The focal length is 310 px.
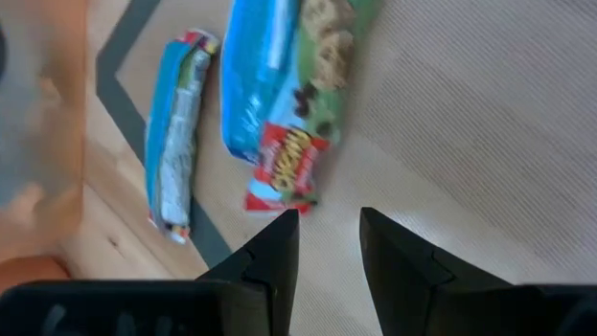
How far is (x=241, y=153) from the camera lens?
0.175 metres

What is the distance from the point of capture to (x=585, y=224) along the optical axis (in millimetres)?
132

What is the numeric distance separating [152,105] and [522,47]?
8.16 inches

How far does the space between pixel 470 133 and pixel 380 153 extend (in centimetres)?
4.4

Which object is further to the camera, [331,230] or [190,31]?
[190,31]

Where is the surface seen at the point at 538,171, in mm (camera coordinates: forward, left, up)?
(138, -109, -2)

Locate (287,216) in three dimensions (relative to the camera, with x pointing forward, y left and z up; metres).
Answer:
(0.097, 0.003, -0.015)

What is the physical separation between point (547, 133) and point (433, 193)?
0.055 metres

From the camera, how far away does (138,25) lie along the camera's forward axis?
227 mm

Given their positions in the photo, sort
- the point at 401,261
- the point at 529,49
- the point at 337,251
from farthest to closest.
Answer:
the point at 337,251, the point at 529,49, the point at 401,261

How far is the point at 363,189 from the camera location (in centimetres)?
17.2

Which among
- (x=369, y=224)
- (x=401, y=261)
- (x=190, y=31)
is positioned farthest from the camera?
(x=190, y=31)

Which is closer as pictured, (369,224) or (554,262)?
(369,224)

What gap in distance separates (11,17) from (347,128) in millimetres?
240

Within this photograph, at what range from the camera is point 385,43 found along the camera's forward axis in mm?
160

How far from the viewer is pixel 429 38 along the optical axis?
0.151m

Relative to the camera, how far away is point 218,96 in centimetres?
20.0

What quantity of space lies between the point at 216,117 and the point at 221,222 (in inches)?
2.77

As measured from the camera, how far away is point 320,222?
18.4 cm

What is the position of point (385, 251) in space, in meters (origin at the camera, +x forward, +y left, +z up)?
(0.079, -0.022, -0.021)

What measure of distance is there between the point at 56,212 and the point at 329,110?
0.809 feet

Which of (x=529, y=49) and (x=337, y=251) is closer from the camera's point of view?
(x=529, y=49)

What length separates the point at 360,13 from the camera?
6.00 inches
